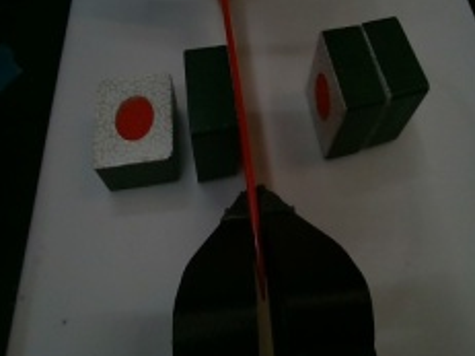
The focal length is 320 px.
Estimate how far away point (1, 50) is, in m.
0.186
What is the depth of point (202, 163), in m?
0.141
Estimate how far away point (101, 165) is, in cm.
13.6
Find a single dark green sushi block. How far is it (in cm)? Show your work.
Pixel: (206, 118)
Endpoints: (190, 116), (234, 110)
Span in pixels = √((234 - 190)² + (116 - 110)²) = 44 px
True span ≈ 1.8 cm
Depth = focal length · true span / span in pixels = 320 · 1.8 / 44 = 13.1 cm
